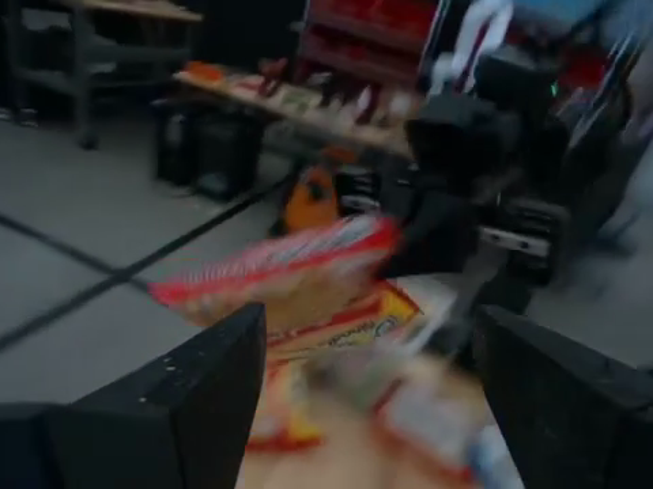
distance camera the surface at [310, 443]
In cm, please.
About 55.1 centimeters from the camera.
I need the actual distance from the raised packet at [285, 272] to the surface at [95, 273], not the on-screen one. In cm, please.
It's about 216.7 centimeters.
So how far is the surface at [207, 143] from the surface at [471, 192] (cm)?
Best guess: 298.6 centimeters.
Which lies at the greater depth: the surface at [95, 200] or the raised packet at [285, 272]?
That's the surface at [95, 200].
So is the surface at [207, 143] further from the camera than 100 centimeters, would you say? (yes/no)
Yes.
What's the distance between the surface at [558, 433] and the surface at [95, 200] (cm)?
Close to 307.7 centimeters.
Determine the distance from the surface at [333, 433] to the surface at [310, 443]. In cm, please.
They're about 3.9 centimeters apart.
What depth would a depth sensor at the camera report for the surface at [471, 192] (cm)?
The depth is 31.7 centimeters.
